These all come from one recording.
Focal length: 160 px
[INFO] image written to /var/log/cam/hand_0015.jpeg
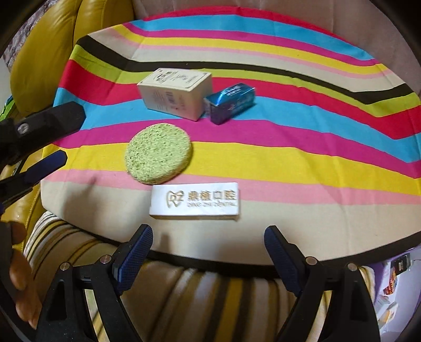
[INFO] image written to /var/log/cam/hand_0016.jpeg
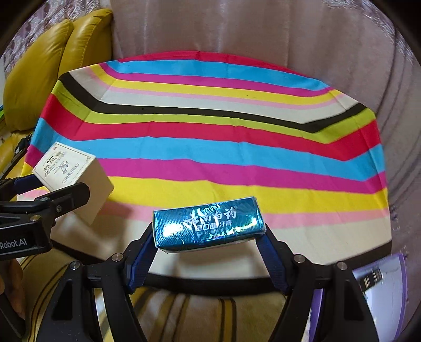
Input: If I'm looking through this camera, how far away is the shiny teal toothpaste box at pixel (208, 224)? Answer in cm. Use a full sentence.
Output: The estimated depth of the shiny teal toothpaste box at pixel (208, 224) from the camera is 9.0 cm.
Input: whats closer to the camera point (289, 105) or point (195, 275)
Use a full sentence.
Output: Comparing point (289, 105) and point (195, 275), the smaller distance from the camera belongs to point (195, 275).
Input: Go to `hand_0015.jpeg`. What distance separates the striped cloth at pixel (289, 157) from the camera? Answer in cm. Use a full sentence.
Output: The striped cloth at pixel (289, 157) has a depth from the camera of 16.8 cm.
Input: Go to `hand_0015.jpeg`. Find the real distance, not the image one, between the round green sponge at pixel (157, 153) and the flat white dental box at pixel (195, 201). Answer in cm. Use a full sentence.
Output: The direct distance between the round green sponge at pixel (157, 153) and the flat white dental box at pixel (195, 201) works out to 7.0 cm.
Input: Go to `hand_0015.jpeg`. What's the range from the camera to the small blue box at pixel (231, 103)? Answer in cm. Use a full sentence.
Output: The camera depth at the small blue box at pixel (231, 103) is 18.1 cm.
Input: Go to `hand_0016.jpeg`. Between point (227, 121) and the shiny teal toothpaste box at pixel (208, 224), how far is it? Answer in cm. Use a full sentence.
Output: The distance from the shiny teal toothpaste box at pixel (208, 224) to point (227, 121) is 31.5 cm.
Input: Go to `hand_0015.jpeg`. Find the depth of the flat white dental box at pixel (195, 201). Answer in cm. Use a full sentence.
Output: The flat white dental box at pixel (195, 201) has a depth from the camera of 13.8 cm.
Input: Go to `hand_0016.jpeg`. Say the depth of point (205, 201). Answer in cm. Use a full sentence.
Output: Point (205, 201) appears at a camera distance of 20.6 cm.
